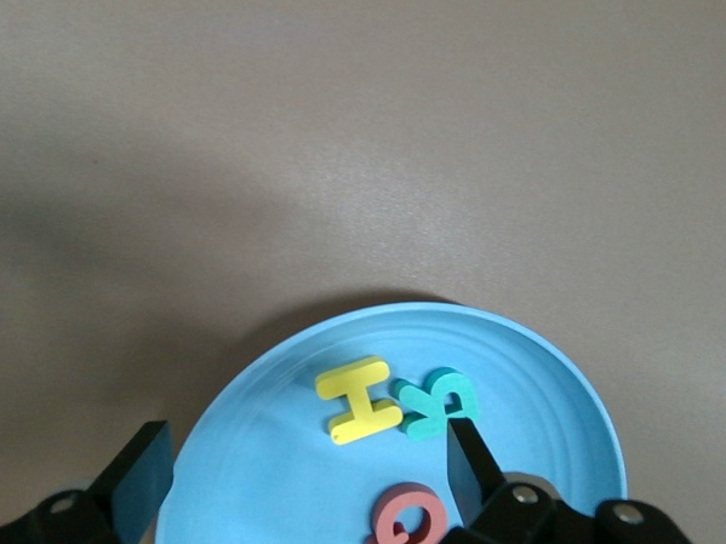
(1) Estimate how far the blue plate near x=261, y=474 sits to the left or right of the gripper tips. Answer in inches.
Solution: My estimate is 0.9 inches left.
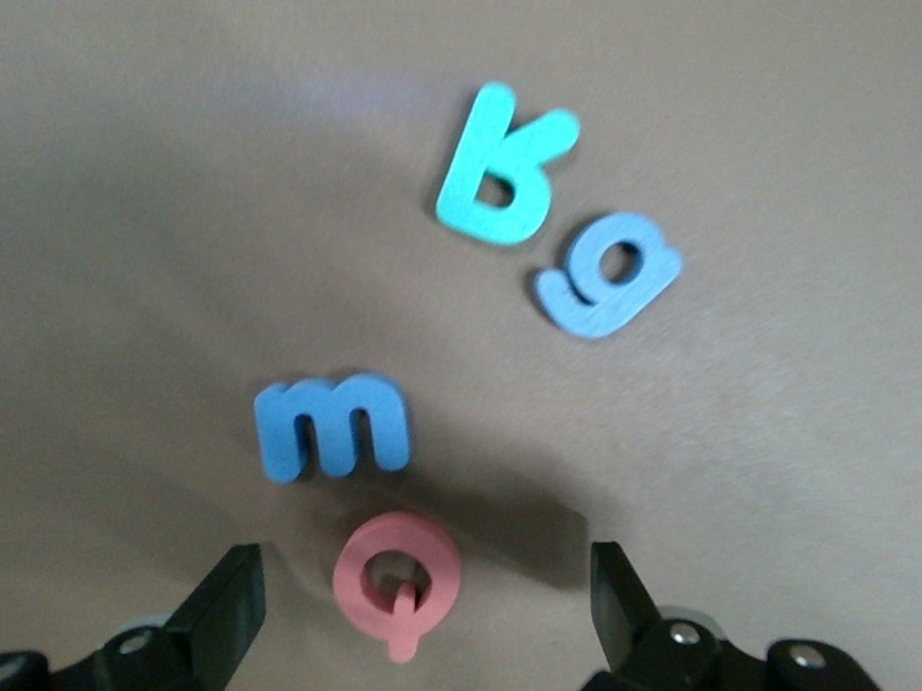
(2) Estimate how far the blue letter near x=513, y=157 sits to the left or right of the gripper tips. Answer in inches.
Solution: My estimate is 0.9 inches right.
